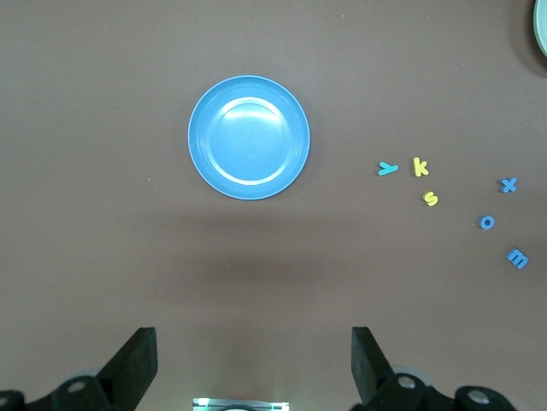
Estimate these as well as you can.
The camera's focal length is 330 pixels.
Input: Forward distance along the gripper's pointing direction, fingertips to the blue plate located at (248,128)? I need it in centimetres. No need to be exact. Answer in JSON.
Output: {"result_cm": 40}
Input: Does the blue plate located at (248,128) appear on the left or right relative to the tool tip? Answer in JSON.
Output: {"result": "left"}
